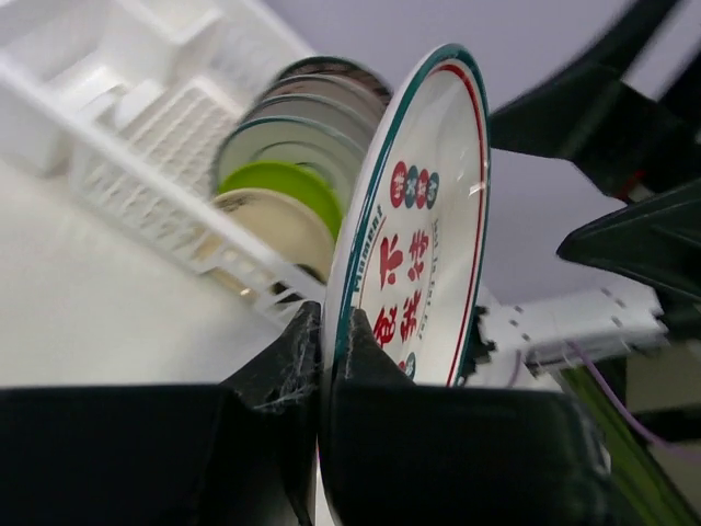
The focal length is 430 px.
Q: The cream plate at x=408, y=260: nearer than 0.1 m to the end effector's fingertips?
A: Yes
